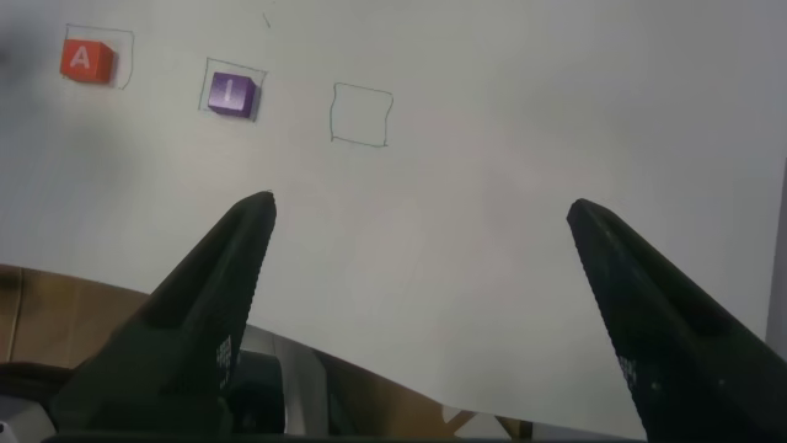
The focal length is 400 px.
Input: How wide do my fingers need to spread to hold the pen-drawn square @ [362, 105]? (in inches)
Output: Just about 1.8 in.
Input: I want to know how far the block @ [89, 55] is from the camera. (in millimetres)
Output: Approximately 319 mm.
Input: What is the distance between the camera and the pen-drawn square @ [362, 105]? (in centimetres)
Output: The depth is 33.6 cm.
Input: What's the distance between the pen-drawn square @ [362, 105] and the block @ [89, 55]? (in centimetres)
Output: roughly 22.3 cm
